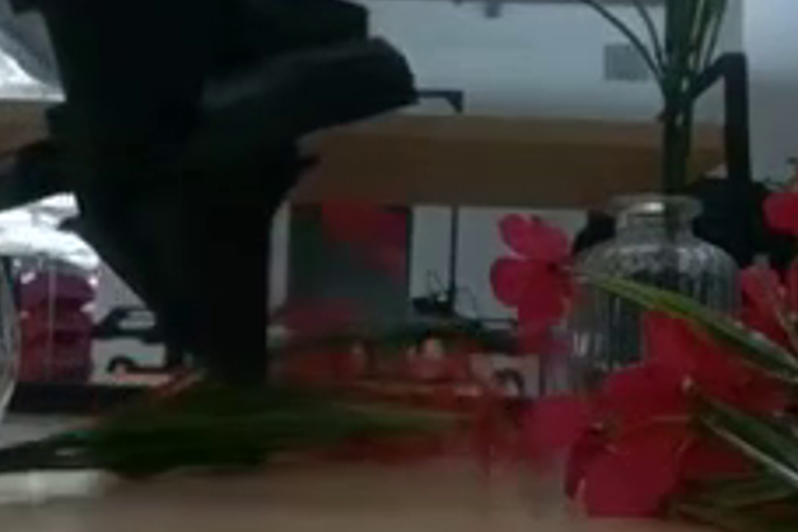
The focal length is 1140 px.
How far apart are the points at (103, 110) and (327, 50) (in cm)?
8.4
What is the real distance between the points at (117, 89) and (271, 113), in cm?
7.0
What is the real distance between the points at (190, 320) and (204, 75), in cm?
9.9
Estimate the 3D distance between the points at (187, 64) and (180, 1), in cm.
1.9
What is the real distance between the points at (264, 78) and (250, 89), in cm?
0.5
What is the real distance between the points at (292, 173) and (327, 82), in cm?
6.4
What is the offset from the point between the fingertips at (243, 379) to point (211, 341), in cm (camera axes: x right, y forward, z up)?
-0.8, -1.4, 1.4
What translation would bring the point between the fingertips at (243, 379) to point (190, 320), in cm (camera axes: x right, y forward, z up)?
-1.6, -0.8, 2.1
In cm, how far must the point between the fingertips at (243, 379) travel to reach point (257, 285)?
3.5
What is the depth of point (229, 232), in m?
0.37
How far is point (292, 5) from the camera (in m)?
0.39
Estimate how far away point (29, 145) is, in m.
0.40
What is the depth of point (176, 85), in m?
0.35
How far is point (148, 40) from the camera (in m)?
0.35
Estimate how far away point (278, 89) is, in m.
0.29
